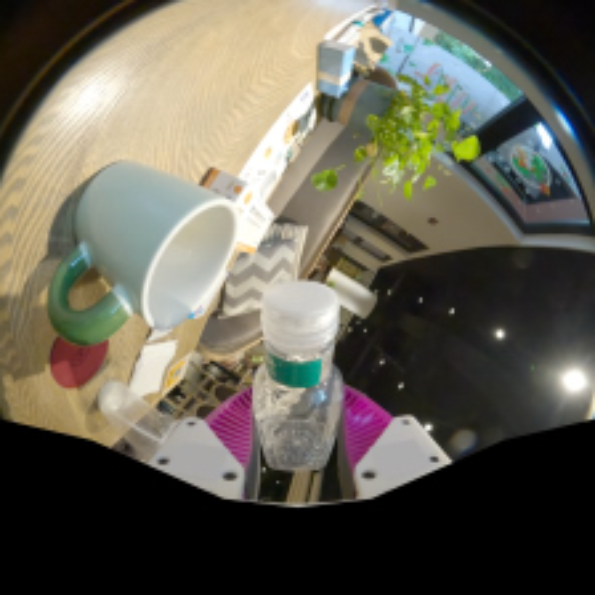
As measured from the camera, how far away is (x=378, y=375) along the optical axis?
4.20 metres

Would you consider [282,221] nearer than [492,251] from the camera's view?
Yes

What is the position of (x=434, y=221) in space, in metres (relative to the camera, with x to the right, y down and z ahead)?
(1.667, -0.917, 2.380)

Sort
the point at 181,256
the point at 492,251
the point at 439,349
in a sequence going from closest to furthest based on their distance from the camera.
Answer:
1. the point at 181,256
2. the point at 492,251
3. the point at 439,349

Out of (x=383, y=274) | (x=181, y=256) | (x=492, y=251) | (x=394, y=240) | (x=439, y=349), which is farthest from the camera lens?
(x=383, y=274)

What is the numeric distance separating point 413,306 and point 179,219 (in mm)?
4379

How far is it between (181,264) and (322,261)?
3914 mm

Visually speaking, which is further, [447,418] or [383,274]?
[383,274]

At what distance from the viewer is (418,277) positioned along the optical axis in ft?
13.09

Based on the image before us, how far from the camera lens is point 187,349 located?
475 mm

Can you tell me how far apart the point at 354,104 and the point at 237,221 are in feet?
1.18

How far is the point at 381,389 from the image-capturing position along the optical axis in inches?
153.40

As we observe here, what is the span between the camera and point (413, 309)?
386.5 cm

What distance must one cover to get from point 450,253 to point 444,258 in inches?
6.14

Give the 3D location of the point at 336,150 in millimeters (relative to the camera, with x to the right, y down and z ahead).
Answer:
(234, -904, 1212)

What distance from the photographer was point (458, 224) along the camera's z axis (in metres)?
2.03

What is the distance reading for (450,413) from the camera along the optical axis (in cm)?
208.5

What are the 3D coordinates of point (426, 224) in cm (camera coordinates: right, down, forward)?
(167.4, -94.3, 259.5)

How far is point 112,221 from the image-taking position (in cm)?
8.3

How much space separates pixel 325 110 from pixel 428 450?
0.49 meters

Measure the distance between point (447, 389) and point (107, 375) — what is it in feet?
10.52

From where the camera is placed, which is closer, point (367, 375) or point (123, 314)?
point (123, 314)

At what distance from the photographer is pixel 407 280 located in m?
4.40
